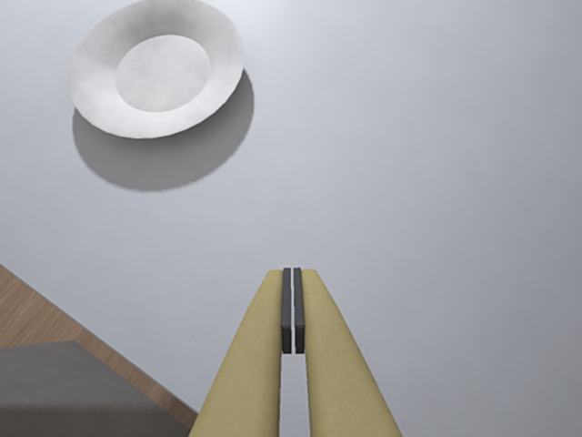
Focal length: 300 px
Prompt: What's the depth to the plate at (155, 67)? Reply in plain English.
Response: It's roughly 304 mm from the lens.

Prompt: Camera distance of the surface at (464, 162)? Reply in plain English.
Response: Looks like 266 mm.

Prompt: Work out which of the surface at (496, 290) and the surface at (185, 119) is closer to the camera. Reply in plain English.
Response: I'd say the surface at (496, 290).

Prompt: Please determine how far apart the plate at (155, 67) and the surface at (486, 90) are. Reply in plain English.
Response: Somewhere around 321 mm.

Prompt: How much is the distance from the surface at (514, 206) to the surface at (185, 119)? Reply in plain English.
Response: Close to 290 mm.

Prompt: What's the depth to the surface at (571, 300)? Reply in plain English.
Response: It's roughly 228 mm from the lens.

